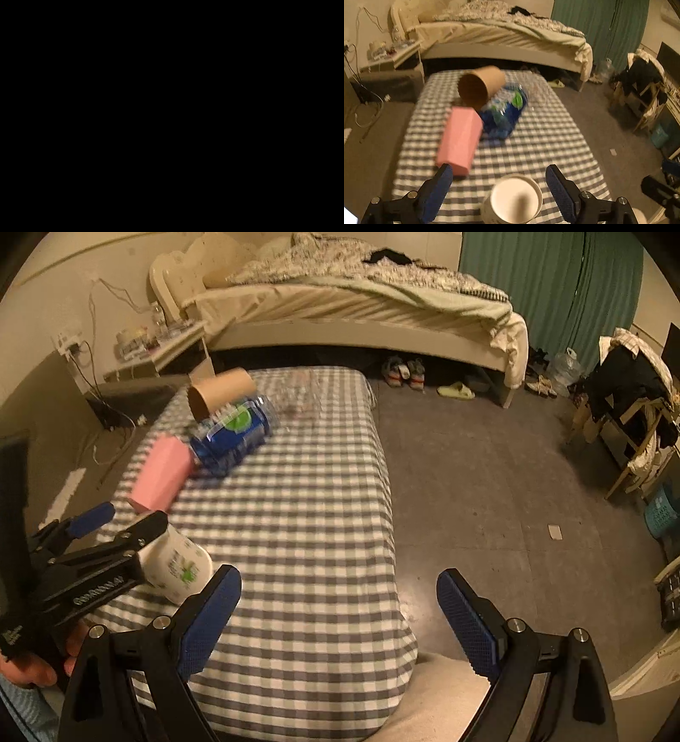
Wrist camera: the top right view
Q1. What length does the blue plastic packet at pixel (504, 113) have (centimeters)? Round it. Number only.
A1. 12

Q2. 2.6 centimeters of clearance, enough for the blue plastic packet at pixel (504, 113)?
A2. No

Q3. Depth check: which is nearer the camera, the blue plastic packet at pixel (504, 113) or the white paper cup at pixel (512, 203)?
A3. white paper cup

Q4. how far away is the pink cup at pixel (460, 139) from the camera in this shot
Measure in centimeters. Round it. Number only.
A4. 20

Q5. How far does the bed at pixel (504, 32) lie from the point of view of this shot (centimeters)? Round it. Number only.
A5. 108

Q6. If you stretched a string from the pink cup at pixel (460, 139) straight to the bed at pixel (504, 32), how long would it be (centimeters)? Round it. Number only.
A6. 125

